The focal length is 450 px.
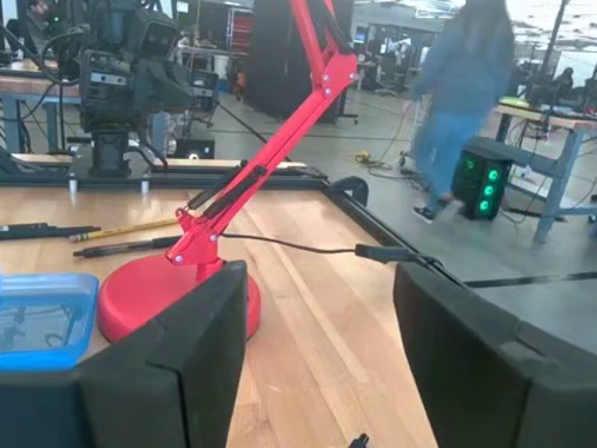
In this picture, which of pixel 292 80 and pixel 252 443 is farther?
pixel 292 80

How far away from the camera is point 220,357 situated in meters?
0.08

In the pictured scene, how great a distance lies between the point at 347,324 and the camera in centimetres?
43.3

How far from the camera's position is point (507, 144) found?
2971 millimetres

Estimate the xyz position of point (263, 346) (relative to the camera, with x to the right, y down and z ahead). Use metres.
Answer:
(-0.031, 0.104, 0.383)

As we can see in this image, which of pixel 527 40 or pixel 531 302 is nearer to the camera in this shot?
pixel 531 302

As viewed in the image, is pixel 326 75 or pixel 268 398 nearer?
pixel 268 398

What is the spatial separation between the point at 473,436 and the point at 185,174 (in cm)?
73.2

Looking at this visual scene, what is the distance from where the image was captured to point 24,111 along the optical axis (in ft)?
5.30

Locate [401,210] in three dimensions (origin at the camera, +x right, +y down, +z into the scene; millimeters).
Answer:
(684, -88, 3046)

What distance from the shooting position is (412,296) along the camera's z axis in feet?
0.32

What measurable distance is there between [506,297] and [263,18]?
3165 millimetres

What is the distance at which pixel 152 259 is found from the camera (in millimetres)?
451

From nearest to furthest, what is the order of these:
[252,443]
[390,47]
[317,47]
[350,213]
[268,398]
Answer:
[252,443], [268,398], [317,47], [350,213], [390,47]

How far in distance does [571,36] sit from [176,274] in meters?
3.88

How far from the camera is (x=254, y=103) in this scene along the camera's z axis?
4.27m

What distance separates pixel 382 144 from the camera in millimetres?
4266

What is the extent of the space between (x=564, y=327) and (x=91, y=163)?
2004mm

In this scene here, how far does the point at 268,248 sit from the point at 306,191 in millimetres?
262

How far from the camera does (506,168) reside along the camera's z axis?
2.83m

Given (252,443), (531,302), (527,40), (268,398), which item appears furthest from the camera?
(527,40)

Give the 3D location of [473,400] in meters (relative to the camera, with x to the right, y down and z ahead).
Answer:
(0.028, 0.028, 0.073)

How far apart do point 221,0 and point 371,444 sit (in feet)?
14.20
